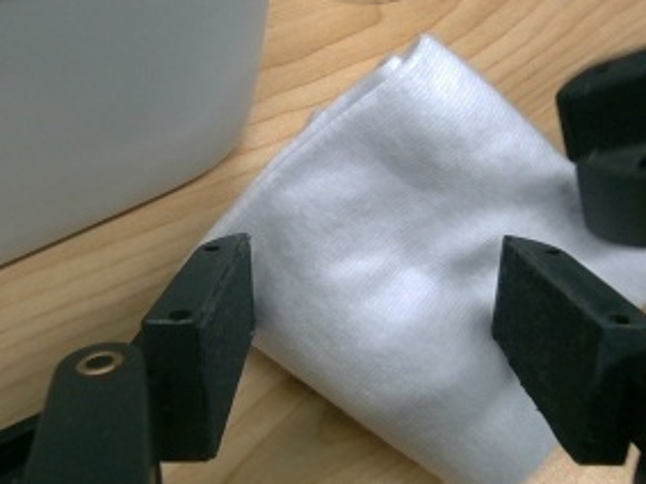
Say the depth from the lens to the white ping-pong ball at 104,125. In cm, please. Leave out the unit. not visible
